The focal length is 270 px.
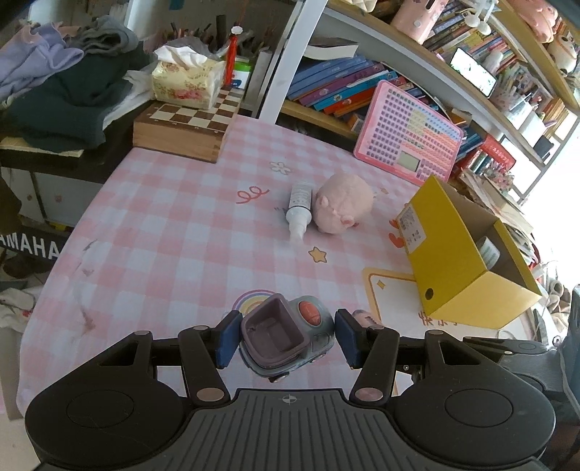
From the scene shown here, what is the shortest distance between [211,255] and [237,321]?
174mm

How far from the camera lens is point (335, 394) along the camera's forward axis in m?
0.060

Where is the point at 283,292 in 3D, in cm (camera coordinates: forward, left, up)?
(29.4, 0.8, -4.6)

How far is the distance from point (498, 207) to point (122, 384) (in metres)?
0.900

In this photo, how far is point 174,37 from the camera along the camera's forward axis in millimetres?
495

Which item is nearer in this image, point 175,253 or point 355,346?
point 355,346

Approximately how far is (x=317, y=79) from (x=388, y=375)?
2.258 ft

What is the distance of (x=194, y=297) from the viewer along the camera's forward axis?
0.250 m

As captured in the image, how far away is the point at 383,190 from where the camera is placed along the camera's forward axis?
0.564 metres

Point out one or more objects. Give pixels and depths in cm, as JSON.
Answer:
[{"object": "pink keyboard toy", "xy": [407, 144], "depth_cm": 62.4}, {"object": "pink plush pig", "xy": [343, 208], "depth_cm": 34.5}, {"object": "wooden chessboard box", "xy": [185, 125], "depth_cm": 35.4}, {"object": "white spray bottle", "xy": [298, 208], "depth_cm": 34.9}, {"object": "tissue pack", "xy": [186, 79], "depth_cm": 34.5}, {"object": "grey toy truck", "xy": [286, 334], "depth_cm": 13.5}]

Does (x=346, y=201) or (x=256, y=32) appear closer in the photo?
(x=346, y=201)

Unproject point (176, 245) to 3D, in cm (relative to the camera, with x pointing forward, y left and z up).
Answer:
(27.9, 12.5, 0.6)

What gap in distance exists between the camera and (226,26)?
50.7cm

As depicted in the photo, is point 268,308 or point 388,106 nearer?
point 268,308

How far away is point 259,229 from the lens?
34.1 cm

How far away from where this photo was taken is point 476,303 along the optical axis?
0.327m

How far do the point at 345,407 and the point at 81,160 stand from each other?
0.431 meters

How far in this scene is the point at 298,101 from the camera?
0.622 m
